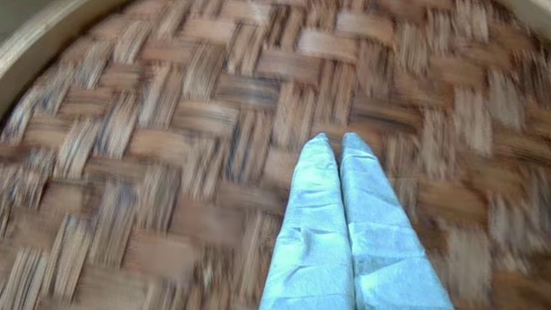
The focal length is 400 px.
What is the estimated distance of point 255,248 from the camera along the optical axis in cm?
12.6

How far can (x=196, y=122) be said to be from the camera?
14.8 centimetres

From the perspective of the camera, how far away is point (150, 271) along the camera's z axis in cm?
13.0

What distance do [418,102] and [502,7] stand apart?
0.066 meters

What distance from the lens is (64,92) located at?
0.166m

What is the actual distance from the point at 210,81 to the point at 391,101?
0.068 meters

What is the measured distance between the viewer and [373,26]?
158 mm

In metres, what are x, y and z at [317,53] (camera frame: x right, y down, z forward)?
(0.016, -0.039, 0.153)

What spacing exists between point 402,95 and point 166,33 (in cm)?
9.9

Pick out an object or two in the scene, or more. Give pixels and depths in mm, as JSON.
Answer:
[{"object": "lid", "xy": [183, 117], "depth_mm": 150}]

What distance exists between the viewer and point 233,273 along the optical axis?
125mm

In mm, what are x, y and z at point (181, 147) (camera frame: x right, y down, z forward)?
(-33, -3, 145)

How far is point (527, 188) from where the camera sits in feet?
0.416

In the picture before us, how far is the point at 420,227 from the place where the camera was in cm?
12.3
